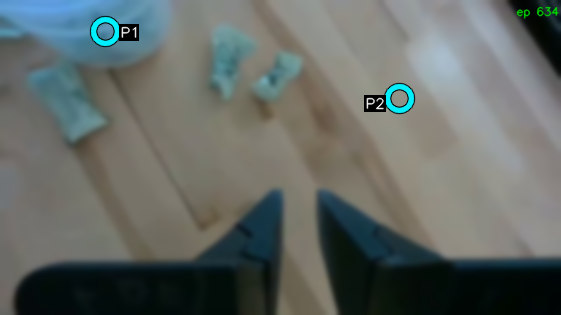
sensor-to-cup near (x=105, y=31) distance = 144 millimetres
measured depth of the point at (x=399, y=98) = 238 millimetres
